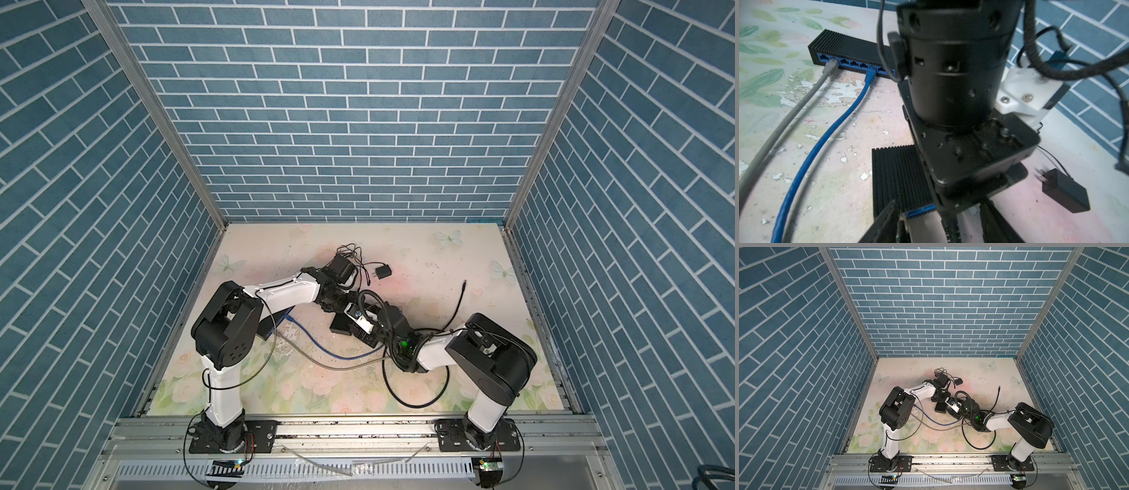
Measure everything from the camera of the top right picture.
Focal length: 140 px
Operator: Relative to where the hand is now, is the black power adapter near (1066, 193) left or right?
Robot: It's right for the black power adapter near (1066, 193).
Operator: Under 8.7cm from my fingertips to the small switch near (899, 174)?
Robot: yes
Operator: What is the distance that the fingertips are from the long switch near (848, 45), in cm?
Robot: About 28.3cm.
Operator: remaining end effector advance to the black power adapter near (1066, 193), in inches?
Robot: 2.7in.
